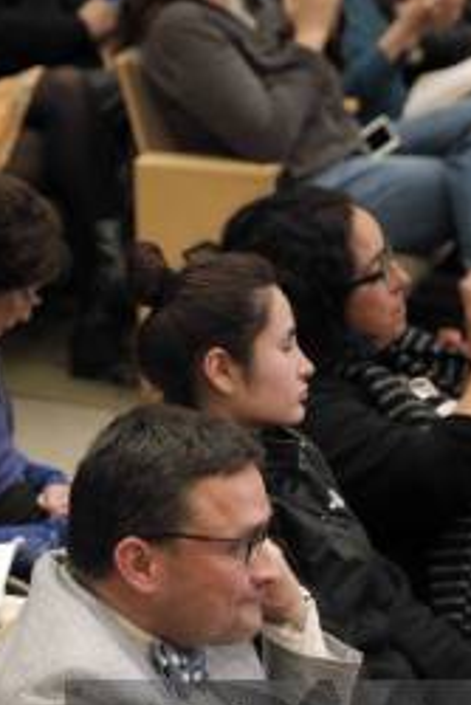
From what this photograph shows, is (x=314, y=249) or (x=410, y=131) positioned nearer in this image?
(x=314, y=249)

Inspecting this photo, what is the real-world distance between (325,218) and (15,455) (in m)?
0.68

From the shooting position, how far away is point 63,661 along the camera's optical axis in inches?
82.2

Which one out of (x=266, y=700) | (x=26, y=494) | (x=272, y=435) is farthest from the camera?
(x=26, y=494)

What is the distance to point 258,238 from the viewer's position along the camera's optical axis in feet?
10.7

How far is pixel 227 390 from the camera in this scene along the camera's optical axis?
2826 mm

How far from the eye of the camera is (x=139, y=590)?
2194mm

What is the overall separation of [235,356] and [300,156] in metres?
1.89

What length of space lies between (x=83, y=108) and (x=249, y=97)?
0.69m

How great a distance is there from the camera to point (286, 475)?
2.82m

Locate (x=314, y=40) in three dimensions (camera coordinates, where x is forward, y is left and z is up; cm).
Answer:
(482, -18, 70)

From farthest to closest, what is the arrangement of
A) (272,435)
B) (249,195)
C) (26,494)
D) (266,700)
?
(249,195)
(26,494)
(272,435)
(266,700)

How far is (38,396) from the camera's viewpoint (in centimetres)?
494

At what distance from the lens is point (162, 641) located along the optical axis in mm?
2206

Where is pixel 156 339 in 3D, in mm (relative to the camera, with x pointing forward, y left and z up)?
(2870, 107, 17)

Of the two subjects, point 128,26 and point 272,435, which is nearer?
point 272,435

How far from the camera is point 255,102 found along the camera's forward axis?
4.55 m

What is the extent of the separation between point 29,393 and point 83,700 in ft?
9.57

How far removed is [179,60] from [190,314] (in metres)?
1.82

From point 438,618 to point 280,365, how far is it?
423 millimetres

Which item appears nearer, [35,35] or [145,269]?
[145,269]

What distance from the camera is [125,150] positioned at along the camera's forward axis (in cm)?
516

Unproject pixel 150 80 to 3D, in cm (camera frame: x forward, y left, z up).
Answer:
(467, 19, 59)
